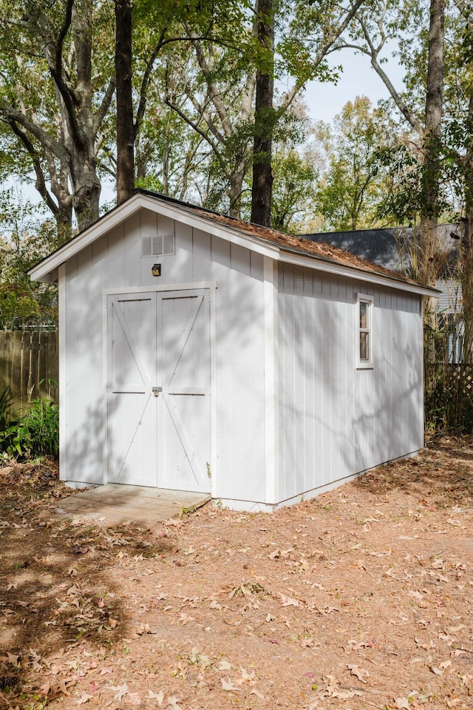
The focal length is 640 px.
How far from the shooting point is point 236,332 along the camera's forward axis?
6.83m

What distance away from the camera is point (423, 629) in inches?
162

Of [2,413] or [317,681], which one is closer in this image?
[317,681]

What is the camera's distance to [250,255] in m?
6.74

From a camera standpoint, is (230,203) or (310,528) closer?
(310,528)

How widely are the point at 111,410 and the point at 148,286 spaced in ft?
5.10

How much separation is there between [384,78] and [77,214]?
44.3 feet

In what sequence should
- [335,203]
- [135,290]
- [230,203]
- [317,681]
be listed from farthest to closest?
[335,203] → [230,203] → [135,290] → [317,681]

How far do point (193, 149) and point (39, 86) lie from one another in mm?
9563

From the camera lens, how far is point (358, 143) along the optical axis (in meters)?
34.9

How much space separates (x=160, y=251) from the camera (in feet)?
24.0

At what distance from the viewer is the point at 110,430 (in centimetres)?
771

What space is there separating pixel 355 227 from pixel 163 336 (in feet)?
92.5

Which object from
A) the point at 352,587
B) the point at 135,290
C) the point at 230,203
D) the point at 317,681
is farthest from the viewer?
the point at 230,203

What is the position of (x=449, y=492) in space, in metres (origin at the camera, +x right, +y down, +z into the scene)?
(2.62, 1.70, 7.90)

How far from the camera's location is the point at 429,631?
4.09 m

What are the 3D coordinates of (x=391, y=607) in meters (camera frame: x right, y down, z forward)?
(1.07, 1.75, 4.46)

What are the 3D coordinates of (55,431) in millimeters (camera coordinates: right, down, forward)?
(-2577, 1086, 9117)

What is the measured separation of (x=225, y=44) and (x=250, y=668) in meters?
12.7

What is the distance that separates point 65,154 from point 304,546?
13765 millimetres

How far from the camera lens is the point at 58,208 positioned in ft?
76.4

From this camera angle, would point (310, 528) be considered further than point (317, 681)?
Yes

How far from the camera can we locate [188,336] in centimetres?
714
